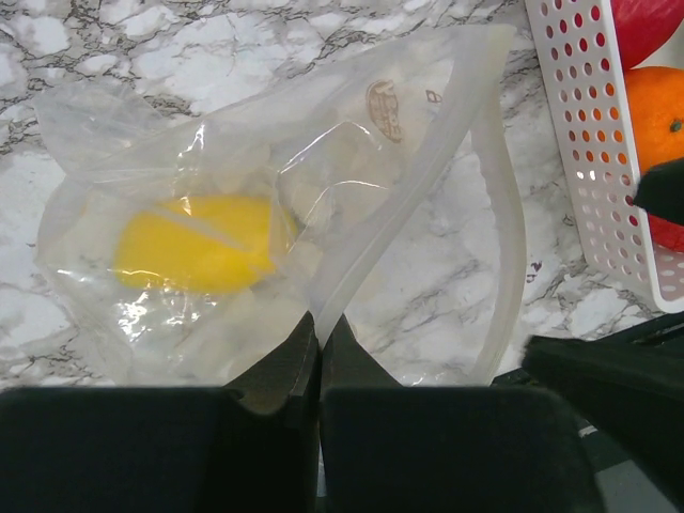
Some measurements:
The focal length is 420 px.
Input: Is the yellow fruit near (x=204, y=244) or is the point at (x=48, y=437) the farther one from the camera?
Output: The yellow fruit near (x=204, y=244).
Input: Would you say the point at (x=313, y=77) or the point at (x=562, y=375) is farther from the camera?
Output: The point at (x=313, y=77).
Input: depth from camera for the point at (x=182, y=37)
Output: 275 mm.
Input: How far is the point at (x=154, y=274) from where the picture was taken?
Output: 297 mm.
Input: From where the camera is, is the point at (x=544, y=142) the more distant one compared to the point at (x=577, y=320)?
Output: No.
